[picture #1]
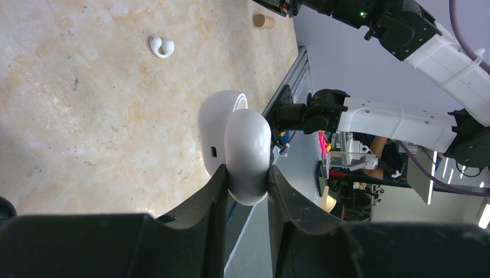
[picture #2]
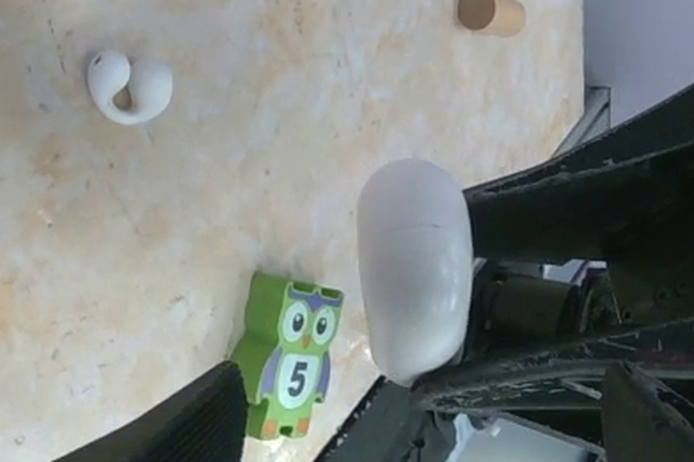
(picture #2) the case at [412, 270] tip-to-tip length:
4.7 centimetres
